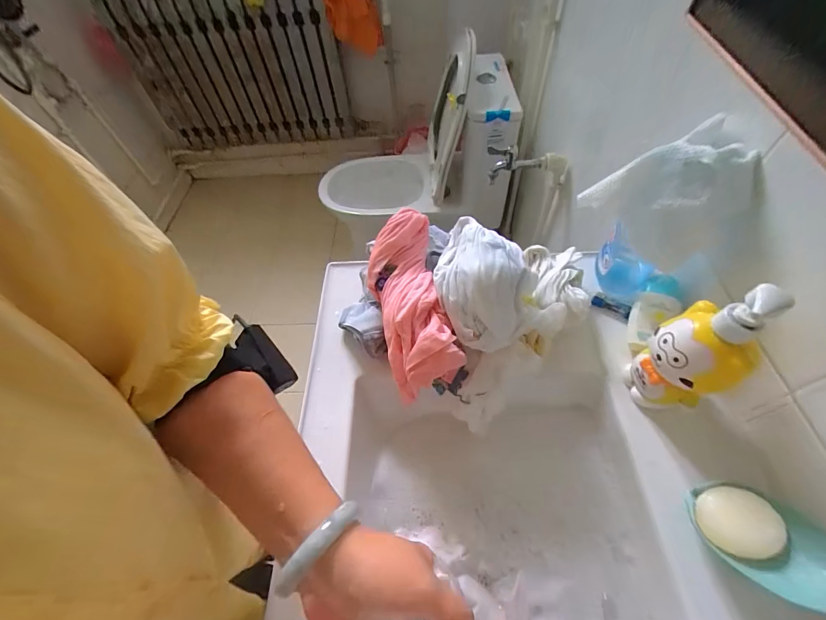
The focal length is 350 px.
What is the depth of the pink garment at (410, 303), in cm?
44.3
